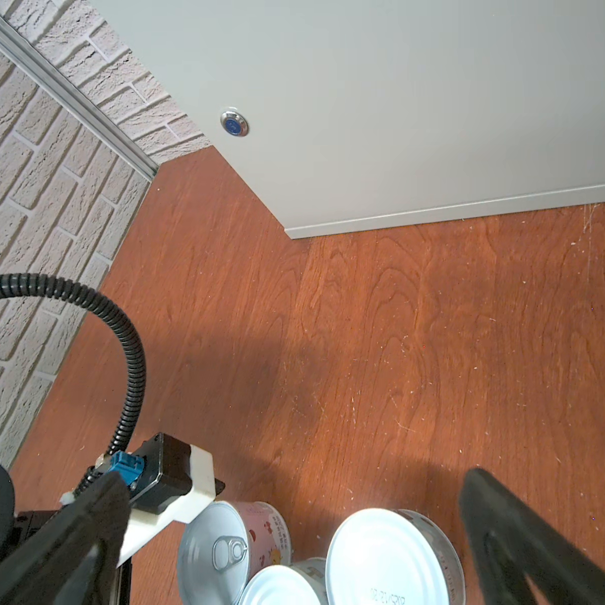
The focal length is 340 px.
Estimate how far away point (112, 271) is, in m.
0.726
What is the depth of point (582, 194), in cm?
28.4
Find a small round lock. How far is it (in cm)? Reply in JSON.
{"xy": [233, 122], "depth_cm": 31.3}
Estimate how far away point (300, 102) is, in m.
0.280
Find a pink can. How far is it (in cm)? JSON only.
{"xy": [237, 540], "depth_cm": 26.4}
